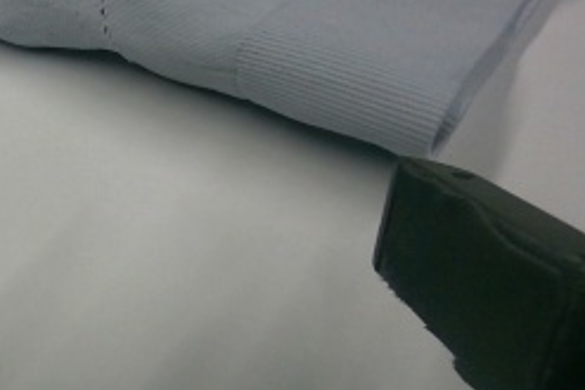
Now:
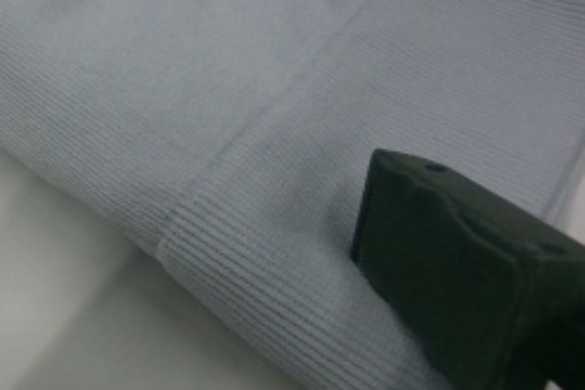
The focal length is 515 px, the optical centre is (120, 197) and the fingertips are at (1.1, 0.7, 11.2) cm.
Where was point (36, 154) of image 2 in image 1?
[152, 41]
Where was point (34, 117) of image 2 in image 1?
[150, 18]
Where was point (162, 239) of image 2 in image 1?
[238, 66]
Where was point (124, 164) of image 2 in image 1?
[210, 27]
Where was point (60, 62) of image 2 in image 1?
out of view
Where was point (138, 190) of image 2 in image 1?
[219, 38]
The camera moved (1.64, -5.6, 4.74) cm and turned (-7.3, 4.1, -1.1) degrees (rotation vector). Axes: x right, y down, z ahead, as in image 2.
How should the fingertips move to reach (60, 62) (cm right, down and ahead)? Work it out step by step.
In image 1: out of view, so can't triangulate
Depth by eye ~ 10.3 cm
Right of the camera = (x - centre x) * depth / focal length = (60 - 120) * 10.3 / 515 = -1.2 cm
Down from the camera = (y - centre y) * depth / focal length = (62 - 197) * 10.3 / 515 = -2.7 cm
Offset = (right, down, depth) - fingertips = (-1.2, -2.7, 10.3) - (1.1, 0.7, 11.2) = (-2.3, -3.4, -0.9) cm
Between the fingers? no
